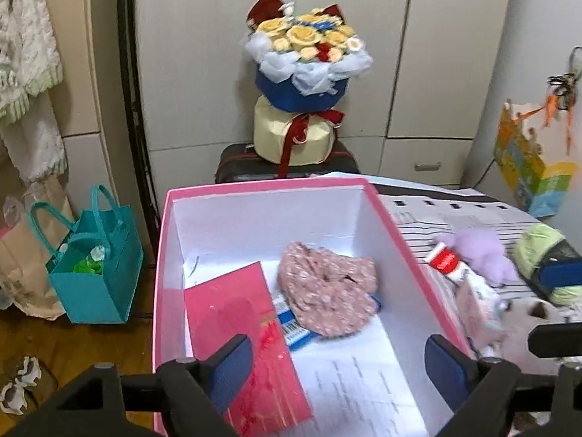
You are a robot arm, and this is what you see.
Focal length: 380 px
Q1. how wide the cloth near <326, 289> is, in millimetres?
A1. 95 mm, roughly.

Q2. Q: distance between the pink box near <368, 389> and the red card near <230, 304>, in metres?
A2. Estimated: 0.145 m.

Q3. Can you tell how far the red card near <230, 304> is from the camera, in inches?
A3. 12.5 in.

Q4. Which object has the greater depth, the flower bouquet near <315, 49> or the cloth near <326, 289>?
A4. The flower bouquet, it's more distant.

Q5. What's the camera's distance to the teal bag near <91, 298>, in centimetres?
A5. That's 79.1 cm.

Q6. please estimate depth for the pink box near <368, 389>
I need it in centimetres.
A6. The pink box near <368, 389> sits about 32.7 cm away.

